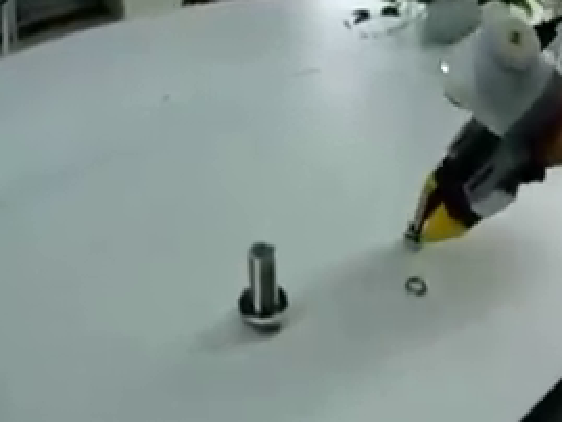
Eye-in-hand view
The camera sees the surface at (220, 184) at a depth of 461 mm.
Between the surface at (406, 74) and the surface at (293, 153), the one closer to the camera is the surface at (293, 153).
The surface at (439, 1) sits 913 mm from the camera.
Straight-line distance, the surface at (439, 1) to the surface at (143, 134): 765 mm.
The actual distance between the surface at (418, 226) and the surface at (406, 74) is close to 451 mm.
